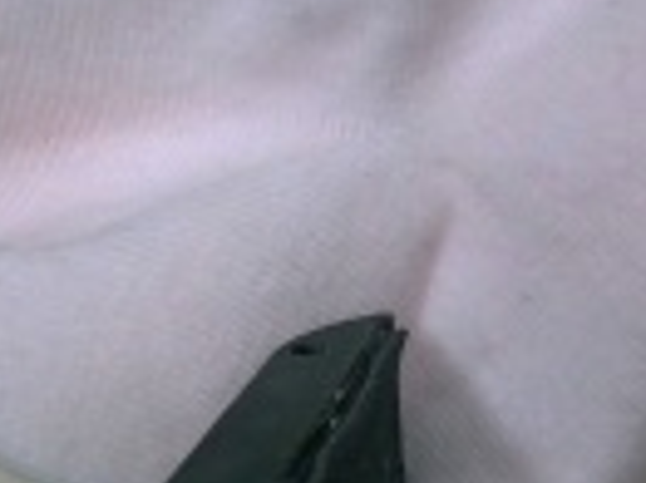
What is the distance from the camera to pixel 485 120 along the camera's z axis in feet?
0.331

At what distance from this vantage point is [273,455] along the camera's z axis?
0.224 feet

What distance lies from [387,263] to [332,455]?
29 millimetres

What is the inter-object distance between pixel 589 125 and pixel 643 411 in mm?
27

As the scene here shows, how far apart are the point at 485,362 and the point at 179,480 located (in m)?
0.036

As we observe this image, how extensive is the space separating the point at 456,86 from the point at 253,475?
0.164 ft

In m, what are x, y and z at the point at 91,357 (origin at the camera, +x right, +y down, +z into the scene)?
(-0.018, 0.010, 0.095)

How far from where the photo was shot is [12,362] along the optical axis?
3.77 inches

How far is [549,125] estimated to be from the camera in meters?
0.098

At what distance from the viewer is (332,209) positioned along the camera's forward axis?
0.100 m

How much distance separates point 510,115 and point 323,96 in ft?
0.059

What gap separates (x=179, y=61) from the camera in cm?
10.9

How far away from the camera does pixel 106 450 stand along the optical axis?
94mm

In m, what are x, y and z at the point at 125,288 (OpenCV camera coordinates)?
(-0.016, 0.004, 0.097)

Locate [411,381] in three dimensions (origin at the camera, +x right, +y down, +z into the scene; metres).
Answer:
(0.008, 0.012, 0.096)

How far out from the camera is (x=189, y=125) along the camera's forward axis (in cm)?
10.9

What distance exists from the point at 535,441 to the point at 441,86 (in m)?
0.035

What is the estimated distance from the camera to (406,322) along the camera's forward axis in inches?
3.84
